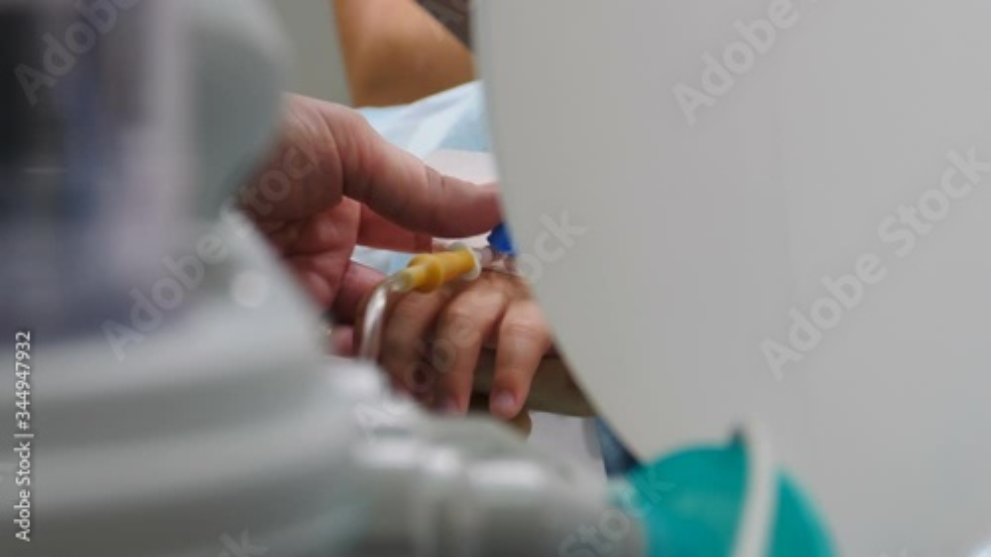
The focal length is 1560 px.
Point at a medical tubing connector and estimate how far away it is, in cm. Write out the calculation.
Position in the image: (419, 282)
Edge pixels: (361, 330), (488, 248)
Size in the image = sqrt((488 - 361)^2 + (330 - 248)^2) = 151 px
Physical size: about 5.5 cm
Depth = focal length * physical size / size in the image = 1560 * 5.5 / 151 = 56.8 cm
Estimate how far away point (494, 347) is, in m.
0.59
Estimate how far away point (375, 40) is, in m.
0.78
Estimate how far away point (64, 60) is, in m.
0.30
